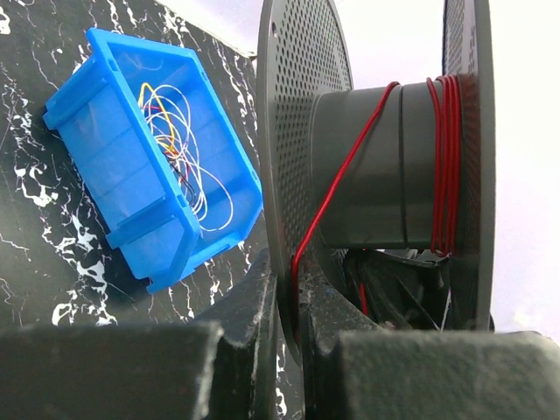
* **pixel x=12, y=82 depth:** 379 mm
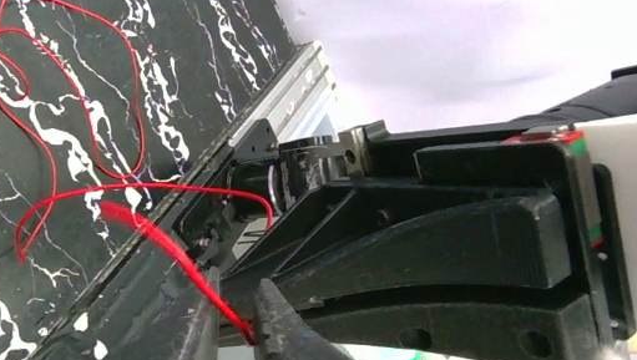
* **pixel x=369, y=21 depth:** 727 mm
